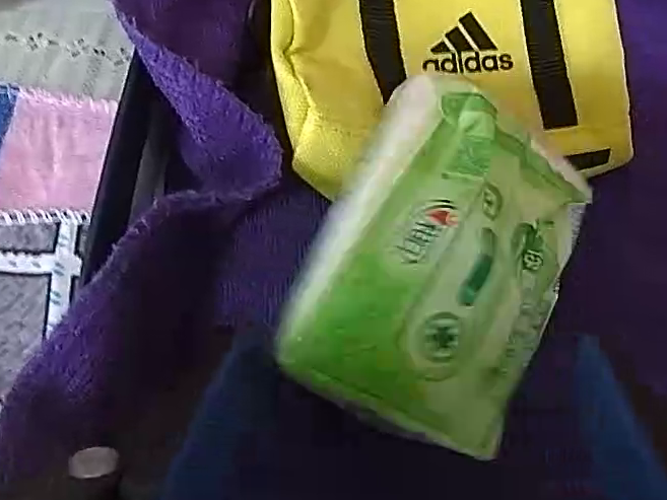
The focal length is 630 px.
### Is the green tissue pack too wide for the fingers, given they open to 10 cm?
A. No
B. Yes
A

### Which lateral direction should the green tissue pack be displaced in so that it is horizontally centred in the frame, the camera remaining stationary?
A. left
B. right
A

